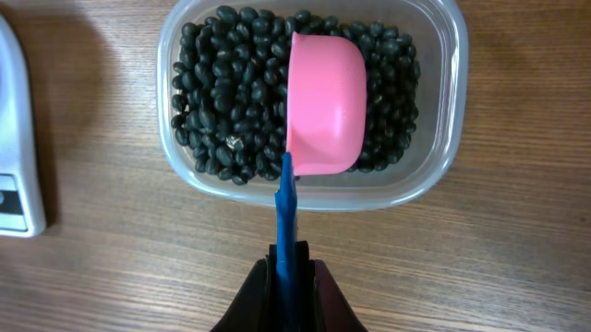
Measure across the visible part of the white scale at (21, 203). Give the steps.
Physical span ≈ 16.4 cm
Opposite edges: (22, 53), (22, 236)
Span in the image = 236 - 53 = 183 px
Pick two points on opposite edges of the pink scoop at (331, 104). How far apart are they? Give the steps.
Physical span ≈ 3.6 cm
Opposite edges: (287, 103), (364, 106)
Span in the image = sqrt((364 - 287)^2 + (106 - 103)^2) = 77 px
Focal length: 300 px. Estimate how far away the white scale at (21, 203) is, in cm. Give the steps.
Distance = focal length * physical span / span in the image = 300 * 16.4 / 183 = 26.9 cm
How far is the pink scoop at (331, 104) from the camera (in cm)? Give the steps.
Distance = focal length * physical span / span in the image = 300 * 3.6 / 77 = 14.0 cm
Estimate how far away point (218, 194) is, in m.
0.17
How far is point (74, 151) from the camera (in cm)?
27.1
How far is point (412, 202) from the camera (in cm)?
21.9
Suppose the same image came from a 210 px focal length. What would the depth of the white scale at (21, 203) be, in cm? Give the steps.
Distance = focal length * physical span / span in the image = 210 * 16.4 / 183 = 18.8 cm
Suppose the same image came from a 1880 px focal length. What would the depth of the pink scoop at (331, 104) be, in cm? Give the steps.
Distance = focal length * physical span / span in the image = 1880 * 3.6 / 77 = 87.9 cm
